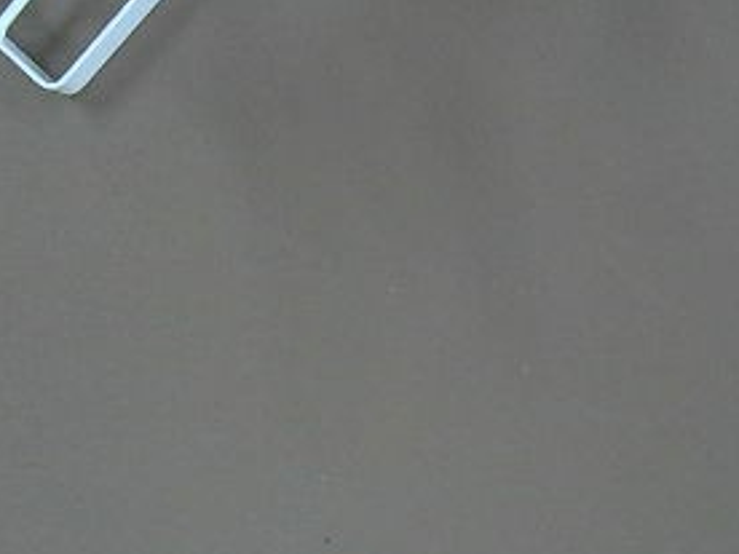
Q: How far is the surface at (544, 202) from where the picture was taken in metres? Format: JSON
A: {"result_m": 0.372}
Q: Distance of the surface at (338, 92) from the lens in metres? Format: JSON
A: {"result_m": 0.380}
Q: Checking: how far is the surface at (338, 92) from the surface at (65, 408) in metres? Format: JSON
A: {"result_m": 0.128}
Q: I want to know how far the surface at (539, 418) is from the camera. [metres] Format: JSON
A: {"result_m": 0.373}
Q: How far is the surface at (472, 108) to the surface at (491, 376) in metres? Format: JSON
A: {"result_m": 0.081}
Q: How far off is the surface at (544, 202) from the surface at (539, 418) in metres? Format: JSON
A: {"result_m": 0.066}
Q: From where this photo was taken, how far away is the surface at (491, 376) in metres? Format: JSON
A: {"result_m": 0.375}
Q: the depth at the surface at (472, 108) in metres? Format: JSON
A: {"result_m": 0.374}
